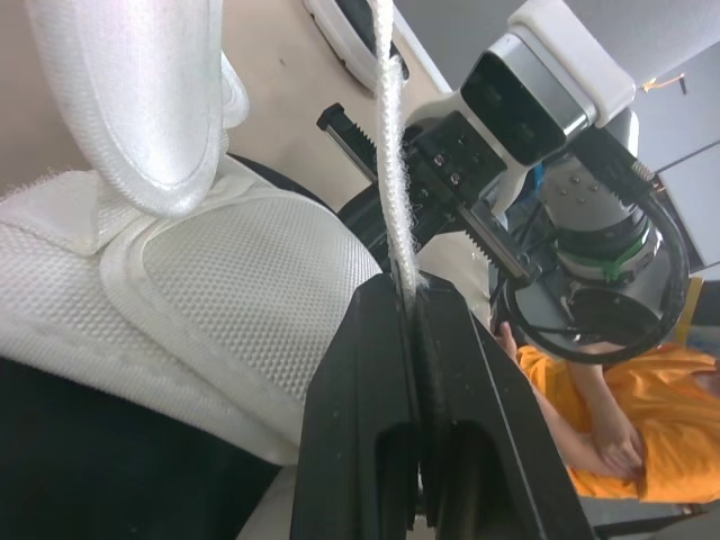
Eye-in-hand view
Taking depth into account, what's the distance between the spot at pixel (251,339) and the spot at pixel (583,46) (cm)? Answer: About 14.1 centimetres.
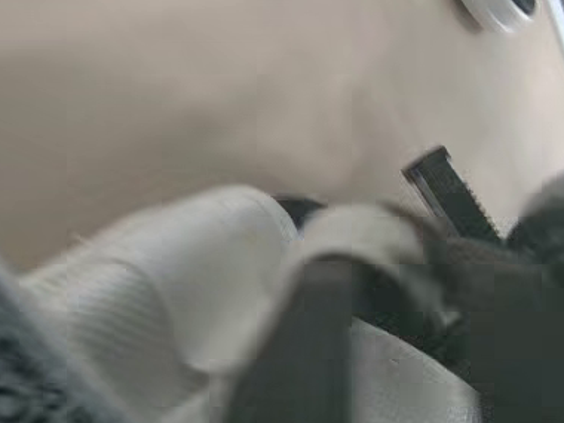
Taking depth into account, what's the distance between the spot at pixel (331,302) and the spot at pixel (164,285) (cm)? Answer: About 2.9 centimetres.
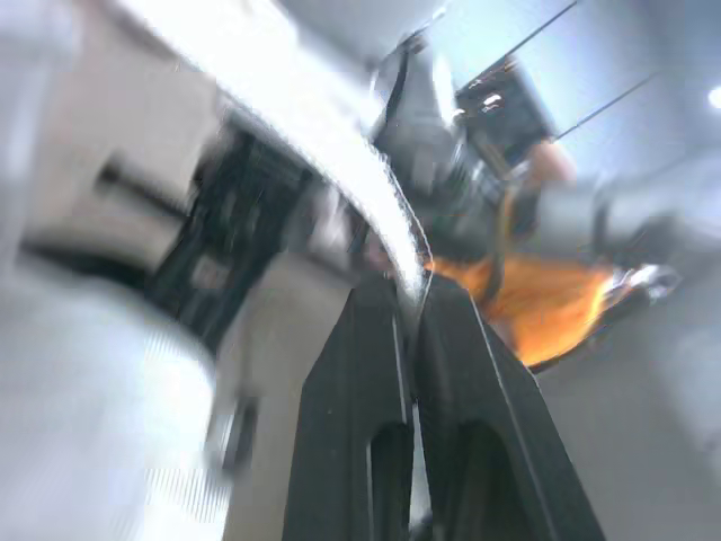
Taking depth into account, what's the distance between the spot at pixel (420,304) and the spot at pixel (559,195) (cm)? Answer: About 28.5 centimetres.
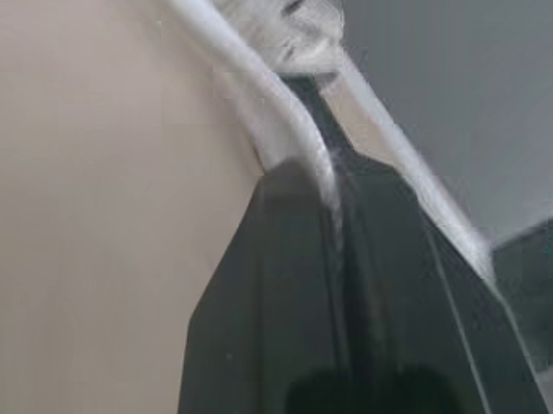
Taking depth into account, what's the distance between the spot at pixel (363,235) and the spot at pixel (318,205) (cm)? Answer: About 0.7 centimetres.
